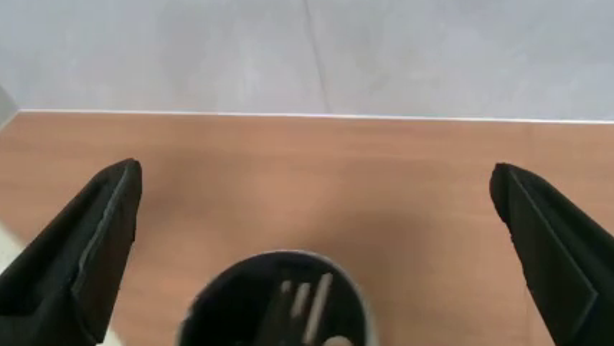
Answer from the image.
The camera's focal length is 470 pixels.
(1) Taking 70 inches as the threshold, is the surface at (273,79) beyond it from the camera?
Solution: no
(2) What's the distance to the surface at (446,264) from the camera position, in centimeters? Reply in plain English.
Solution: Looking through the camera, the surface at (446,264) is about 59.0 centimeters away.
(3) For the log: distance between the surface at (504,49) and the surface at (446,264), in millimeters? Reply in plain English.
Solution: The direct distance between the surface at (504,49) and the surface at (446,264) works out to 309 millimeters.
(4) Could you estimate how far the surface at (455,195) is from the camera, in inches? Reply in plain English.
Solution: The distance between the lens and the surface at (455,195) is 26.3 inches.
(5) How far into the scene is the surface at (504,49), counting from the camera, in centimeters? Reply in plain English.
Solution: From the viewpoint of this photo, the surface at (504,49) is 66.0 centimeters away.
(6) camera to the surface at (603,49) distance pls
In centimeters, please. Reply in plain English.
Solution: The range from the camera to the surface at (603,49) is 62.3 centimeters.
